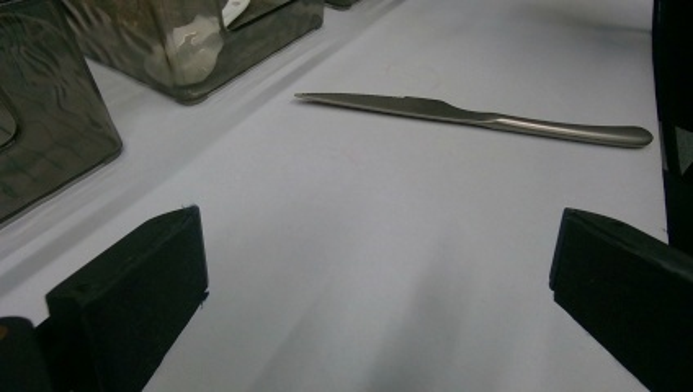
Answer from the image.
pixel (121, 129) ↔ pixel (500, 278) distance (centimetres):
21
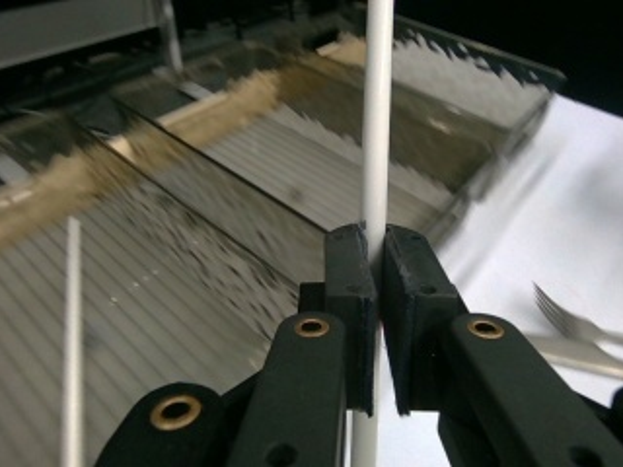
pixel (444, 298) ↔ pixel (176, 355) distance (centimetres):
23
